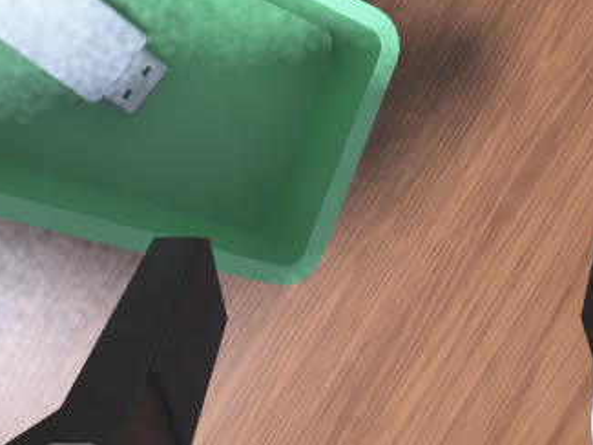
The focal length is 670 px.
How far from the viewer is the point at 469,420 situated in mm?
279

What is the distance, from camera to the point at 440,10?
0.228 meters

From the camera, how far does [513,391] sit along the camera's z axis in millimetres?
283

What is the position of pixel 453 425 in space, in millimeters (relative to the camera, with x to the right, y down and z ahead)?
(66, 86, 277)

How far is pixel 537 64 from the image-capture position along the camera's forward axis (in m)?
0.245

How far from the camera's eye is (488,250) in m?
0.260

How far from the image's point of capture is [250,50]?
0.686 feet

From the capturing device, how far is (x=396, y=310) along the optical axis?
25.3cm

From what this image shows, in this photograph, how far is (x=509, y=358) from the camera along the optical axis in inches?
10.92

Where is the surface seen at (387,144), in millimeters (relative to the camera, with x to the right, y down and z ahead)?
(33, -28, 235)
